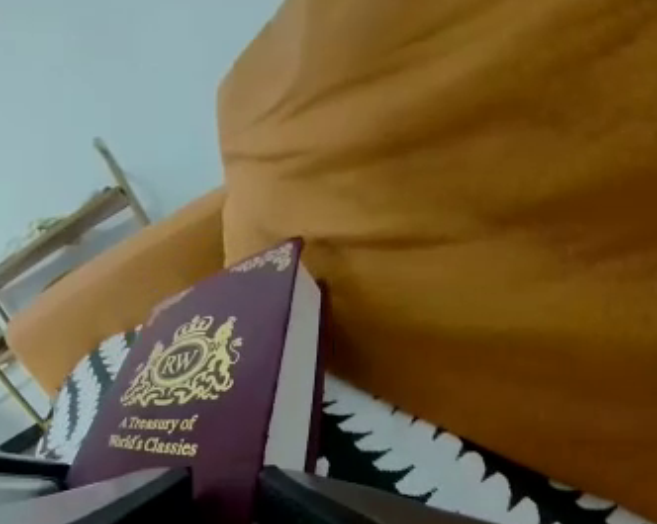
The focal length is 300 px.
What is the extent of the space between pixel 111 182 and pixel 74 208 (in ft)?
0.520

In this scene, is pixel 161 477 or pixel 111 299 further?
pixel 111 299

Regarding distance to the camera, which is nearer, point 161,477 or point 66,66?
point 161,477

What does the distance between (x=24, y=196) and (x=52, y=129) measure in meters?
0.248

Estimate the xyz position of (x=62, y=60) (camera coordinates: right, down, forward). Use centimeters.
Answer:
(-79.6, -74.7, 67.6)

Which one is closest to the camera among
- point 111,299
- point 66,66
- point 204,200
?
point 111,299

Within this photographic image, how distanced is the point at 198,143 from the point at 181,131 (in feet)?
0.249

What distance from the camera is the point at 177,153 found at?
3.070 ft

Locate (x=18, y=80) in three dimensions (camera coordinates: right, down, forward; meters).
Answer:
(-0.928, -0.690, 0.597)

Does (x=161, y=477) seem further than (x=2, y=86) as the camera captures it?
No

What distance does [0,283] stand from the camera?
57.5 centimetres

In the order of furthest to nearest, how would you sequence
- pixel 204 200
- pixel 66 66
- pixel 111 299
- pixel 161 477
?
pixel 66 66, pixel 204 200, pixel 111 299, pixel 161 477

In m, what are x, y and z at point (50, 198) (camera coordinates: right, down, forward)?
(-0.879, -0.263, 0.715)

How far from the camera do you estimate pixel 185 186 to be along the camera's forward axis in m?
0.968

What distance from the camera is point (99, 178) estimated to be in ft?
2.647

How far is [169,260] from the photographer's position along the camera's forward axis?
1.416 ft

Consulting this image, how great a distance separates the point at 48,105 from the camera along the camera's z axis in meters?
0.673

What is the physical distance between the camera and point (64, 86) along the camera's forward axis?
0.694 metres

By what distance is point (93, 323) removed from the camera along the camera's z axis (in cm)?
35.6

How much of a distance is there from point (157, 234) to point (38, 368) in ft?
0.999

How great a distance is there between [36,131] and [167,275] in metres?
0.848

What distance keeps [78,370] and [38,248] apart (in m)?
0.545

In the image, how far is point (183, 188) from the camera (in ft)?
3.169
